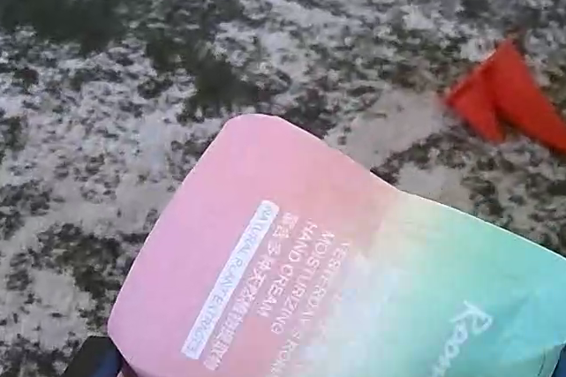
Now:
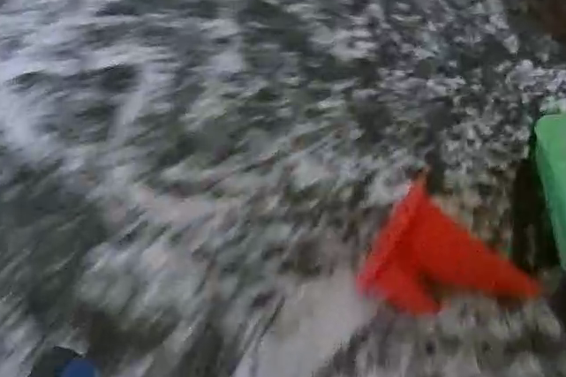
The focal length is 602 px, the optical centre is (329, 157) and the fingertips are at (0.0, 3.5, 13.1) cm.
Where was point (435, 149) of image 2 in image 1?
[520, 38]
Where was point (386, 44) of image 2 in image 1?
out of view
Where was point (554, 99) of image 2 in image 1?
out of view
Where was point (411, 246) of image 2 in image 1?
[492, 80]
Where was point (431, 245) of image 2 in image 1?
[508, 88]
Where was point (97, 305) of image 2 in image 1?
[222, 59]
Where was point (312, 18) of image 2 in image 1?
out of view
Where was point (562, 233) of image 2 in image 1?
out of view
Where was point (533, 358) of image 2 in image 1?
out of view
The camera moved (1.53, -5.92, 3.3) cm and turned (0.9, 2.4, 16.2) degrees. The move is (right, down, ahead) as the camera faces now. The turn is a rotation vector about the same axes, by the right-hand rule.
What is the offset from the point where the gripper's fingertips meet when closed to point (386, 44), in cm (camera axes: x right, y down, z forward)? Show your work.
In image 1: out of view, so can't triangulate
Depth ≈ 22.5 cm
Right of the camera = (x − centre x) × depth / focal length = (386 − 329) × 22.5 / 602 = 2.1 cm
Down from the camera = (y − centre y) × depth / focal length = (44 − 157) × 22.5 / 602 = -4.2 cm
From the fingertips = (right, down, depth) − fingertips = (2.1, -4.2, 22.5) − (0.0, 3.5, 13.1) = (2.1, -7.7, 9.4) cm
Between the fingers? no
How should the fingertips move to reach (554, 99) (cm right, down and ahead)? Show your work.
In image 1: out of view, so can't triangulate
Depth ≈ 20.7 cm
Right of the camera ≈ 8.2 cm
Down from the camera ≈ -2.1 cm
From the fingertips = (right, down, depth) − fingertips = (8.2, -2.1, 20.7) − (0.0, 3.5, 13.1) = (8.2, -5.6, 7.6) cm
Between the fingers? no
